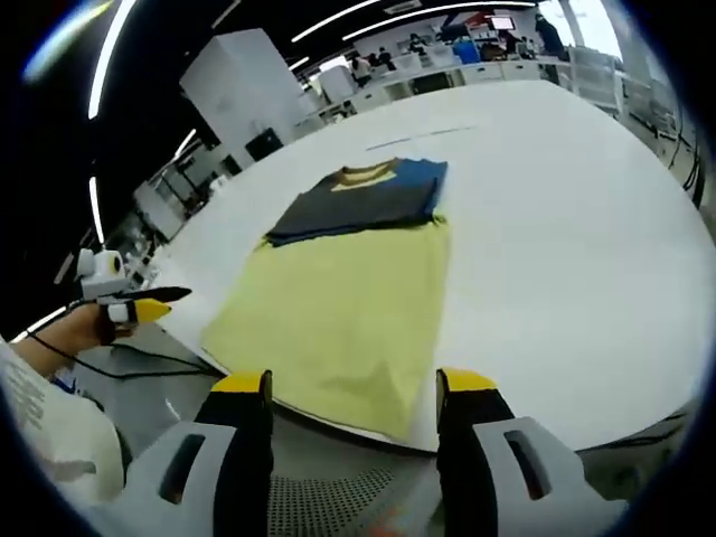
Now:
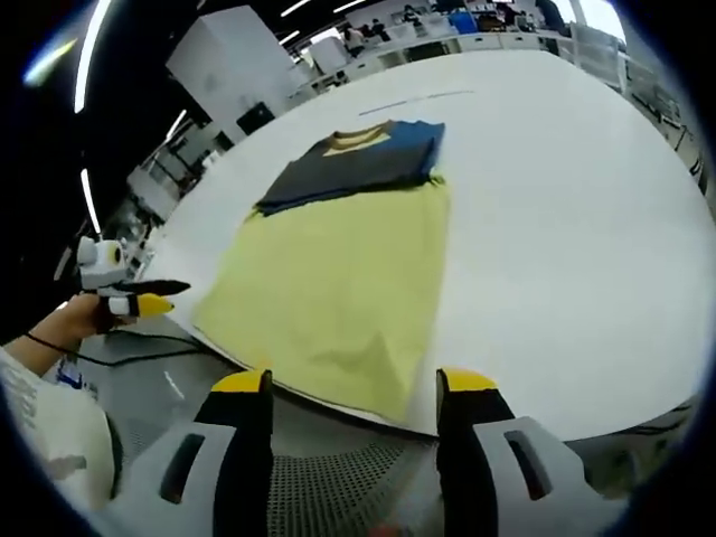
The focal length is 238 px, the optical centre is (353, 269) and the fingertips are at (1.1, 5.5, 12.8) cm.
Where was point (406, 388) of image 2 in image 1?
[408, 410]
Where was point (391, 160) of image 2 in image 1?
[396, 198]
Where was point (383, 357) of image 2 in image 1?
[387, 382]
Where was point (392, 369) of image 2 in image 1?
[395, 394]
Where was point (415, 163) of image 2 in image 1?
[419, 203]
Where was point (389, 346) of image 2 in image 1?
[393, 372]
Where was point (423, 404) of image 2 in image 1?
[423, 423]
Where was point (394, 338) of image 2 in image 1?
[397, 365]
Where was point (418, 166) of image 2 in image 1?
[422, 205]
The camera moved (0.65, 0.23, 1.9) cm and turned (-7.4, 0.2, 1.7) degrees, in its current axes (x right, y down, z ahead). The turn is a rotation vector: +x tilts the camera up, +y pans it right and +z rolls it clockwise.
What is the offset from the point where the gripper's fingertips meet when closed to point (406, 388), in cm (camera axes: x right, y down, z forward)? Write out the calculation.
Match in image 1: (408, 410)
Lens distortion: too large to triangulate
Estimated depth ≈ 14.2 cm
Right of the camera ≈ 3.5 cm
Down from the camera ≈ 8.0 cm
Offset = (right, down, depth) - fingertips = (3.5, 8.0, 14.2) - (1.1, 5.5, 12.8) = (2.4, 2.5, 1.4) cm
Between the fingers? no
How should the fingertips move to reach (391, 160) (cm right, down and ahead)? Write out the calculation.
Match in image 1: (396, 198)
Lens distortion: small
Without the rotation = (396, 198) rotated by (7.4, -0.2, -1.7) degrees = (395, 162)
Disparity in x = 395 - 391 = 4 px, too small to triangulate
Estimated depth ≈ 29.5 cm
Right of the camera ≈ 5.1 cm
Down from the camera ≈ -14.7 cm
Offset = (right, down, depth) - fingertips = (5.1, -14.7, 29.5) - (1.1, 5.5, 12.8) = (4.0, -20.2, 16.7) cm
Between the fingers? no
